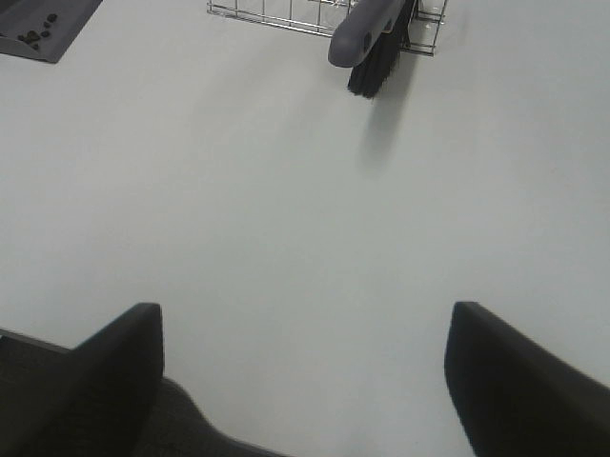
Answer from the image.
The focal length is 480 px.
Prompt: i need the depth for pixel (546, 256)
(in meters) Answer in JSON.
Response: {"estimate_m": 0.421}

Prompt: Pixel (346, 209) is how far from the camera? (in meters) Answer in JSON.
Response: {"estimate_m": 0.443}

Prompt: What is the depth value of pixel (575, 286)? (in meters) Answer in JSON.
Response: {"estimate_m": 0.404}

